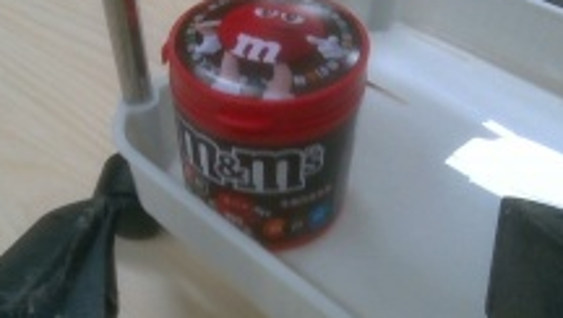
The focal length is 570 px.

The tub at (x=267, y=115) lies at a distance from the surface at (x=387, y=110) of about 13 centimetres.
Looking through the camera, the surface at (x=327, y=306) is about 16 centimetres away.
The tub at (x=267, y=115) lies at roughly 17 centimetres from the camera.
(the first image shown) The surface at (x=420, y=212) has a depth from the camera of 25 centimetres.
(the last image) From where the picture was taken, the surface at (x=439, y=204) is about 25 centimetres away.
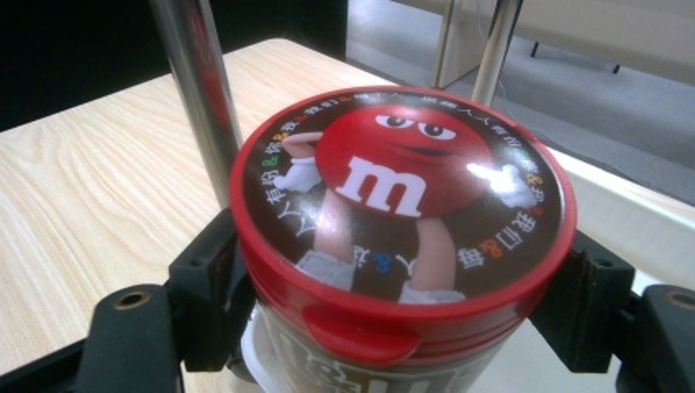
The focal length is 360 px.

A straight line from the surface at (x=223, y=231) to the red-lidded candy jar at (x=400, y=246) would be 4 centimetres long.
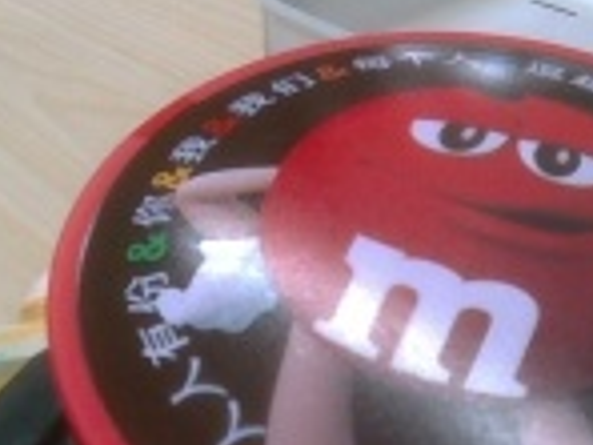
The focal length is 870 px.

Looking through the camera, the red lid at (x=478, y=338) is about 6 centimetres away.
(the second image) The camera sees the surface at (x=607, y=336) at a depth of 7 centimetres.
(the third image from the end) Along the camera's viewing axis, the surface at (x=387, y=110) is 29 centimetres out.
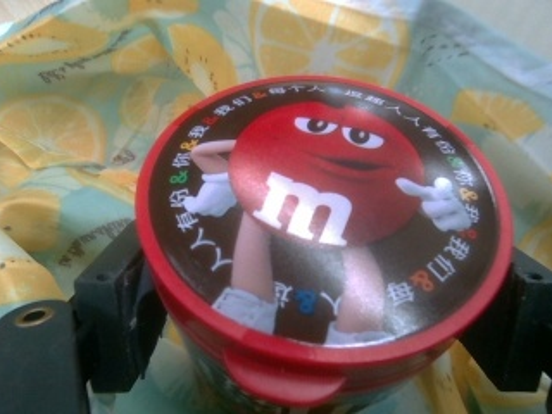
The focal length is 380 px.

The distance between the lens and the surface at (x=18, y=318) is 6 centimetres.
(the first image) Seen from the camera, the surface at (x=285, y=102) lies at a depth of 17 centimetres.
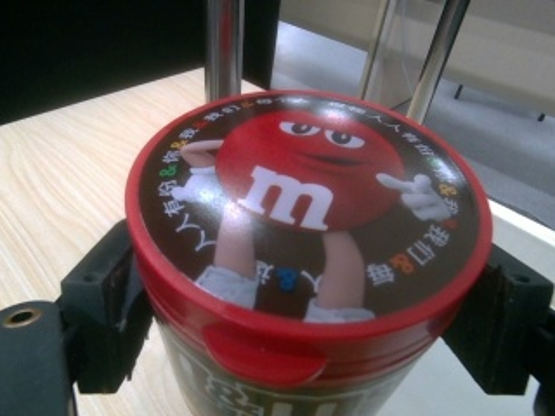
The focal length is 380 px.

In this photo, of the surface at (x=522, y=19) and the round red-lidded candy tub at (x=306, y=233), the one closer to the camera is the round red-lidded candy tub at (x=306, y=233).
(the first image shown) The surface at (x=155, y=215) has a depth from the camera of 22 centimetres.
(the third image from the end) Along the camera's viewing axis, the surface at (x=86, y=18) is 45 centimetres out.
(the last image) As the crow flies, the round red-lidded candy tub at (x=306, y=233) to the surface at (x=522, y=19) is 180 centimetres.
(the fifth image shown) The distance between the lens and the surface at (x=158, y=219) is 6 centimetres.
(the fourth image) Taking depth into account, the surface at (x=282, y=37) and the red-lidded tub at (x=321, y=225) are 7 centimetres apart.
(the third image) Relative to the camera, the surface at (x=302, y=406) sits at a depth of 6 centimetres.
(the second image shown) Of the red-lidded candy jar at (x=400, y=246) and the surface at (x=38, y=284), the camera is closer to the red-lidded candy jar at (x=400, y=246).
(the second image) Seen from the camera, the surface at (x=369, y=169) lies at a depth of 7 centimetres.
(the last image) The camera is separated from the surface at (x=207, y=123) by 8 centimetres.
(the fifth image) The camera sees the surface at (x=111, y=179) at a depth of 37 centimetres.
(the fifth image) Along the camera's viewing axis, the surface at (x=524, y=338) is 7 centimetres out.
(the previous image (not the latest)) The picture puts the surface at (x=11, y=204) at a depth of 12 centimetres.
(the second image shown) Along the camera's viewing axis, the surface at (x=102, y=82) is 56 centimetres out.
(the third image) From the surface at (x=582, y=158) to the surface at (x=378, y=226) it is 2 centimetres.
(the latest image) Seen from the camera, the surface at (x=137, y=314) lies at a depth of 8 centimetres.
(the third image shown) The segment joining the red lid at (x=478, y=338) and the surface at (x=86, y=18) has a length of 42 centimetres.
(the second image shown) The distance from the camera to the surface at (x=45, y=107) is 53 centimetres.
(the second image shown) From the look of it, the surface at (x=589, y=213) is 23 centimetres from the camera.
